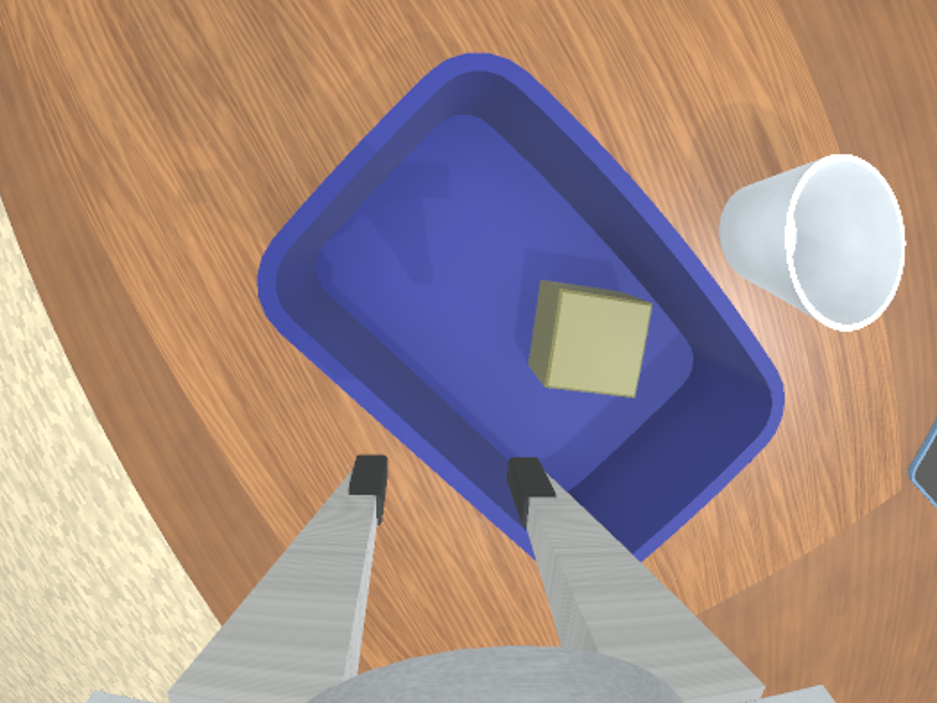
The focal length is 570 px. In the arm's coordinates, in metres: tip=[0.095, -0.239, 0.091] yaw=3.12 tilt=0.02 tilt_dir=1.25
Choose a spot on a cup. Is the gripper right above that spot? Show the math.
Cup: pixel (825, 239)
Going straight down, the gripper lands at: (437, 362)
Gap right in the picture ~ 0.214 m
Gap up in the picture ~ 0.084 m
Picture right, in the arm's axes = (cos(yaw), sin(yaw)) = (cos(3.12), sin(3.12)) = (-1.000, 0.022)
Picture up, in the arm's axes = (-sin(yaw), cos(yaw)) = (-0.022, -1.000)
Move = gap right * picture right + gap up * picture up = 0.214 * (-1.000, 0.022) + 0.084 * (-0.022, -1.000) = (-0.216, -0.079) m
Target = tip + move = (0.095, -0.239) + (-0.216, -0.079) = (-0.121, -0.318) m
Distance to move = sqrt((-0.216)**2 + (-0.079)**2) = 0.230 m
Lined up (within 0.02 m)? 0.230 >= 0.02, so no
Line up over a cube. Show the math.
Cube: pixel (588, 339)
Going straight down, the gripper lands at: (437, 362)
Gap right in the picture ~ 0.067 m
Gap up in the picture ~ 0.023 m
Picture right, in the arm's axes = (cos(yaw), sin(yaw)) = (cos(3.12), sin(3.12)) = (-1.000, 0.022)
Picture up, in the arm's axes = (-sin(yaw), cos(yaw)) = (-0.022, -1.000)
Move = gap right * picture right + gap up * picture up = 0.067 * (-1.000, 0.022) + 0.023 * (-0.022, -1.000) = (-0.068, -0.022) m
Target = tip + move = (0.095, -0.239) + (-0.068, -0.022) = (0.027, -0.261) m
Distance to move = sqrt((-0.068)**2 + (-0.022)**2) = 0.071 m
Lined up to begin with (within 0.02 m)? 0.071 >= 0.02, so no
